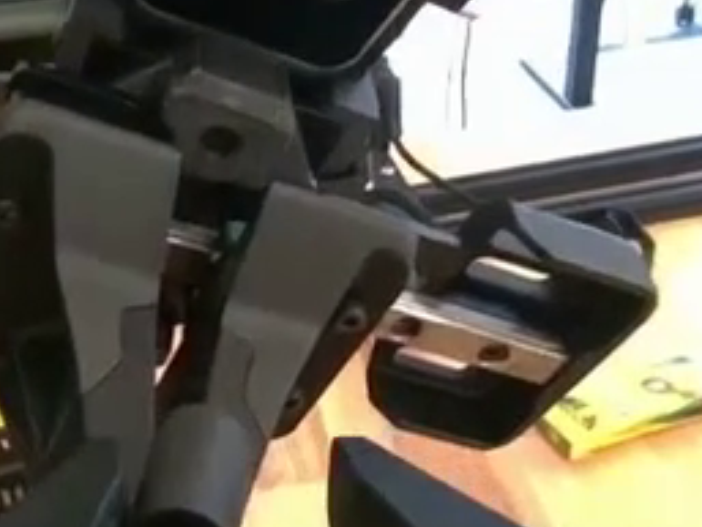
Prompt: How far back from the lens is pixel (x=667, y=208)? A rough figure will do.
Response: 26 inches.

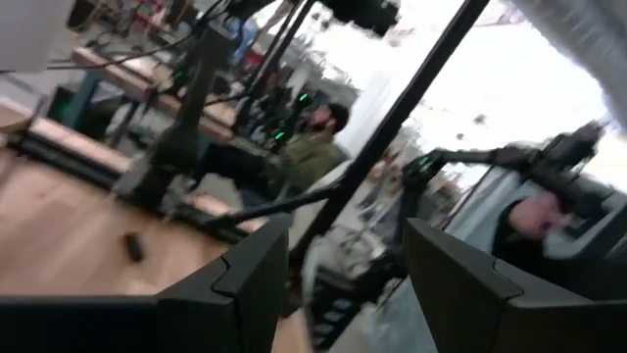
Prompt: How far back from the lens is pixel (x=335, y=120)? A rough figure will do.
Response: 99 inches.

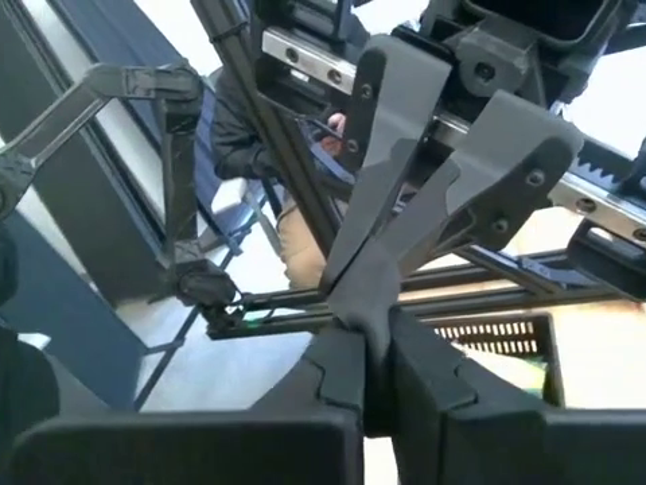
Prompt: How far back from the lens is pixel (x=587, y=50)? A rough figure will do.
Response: 5 inches.

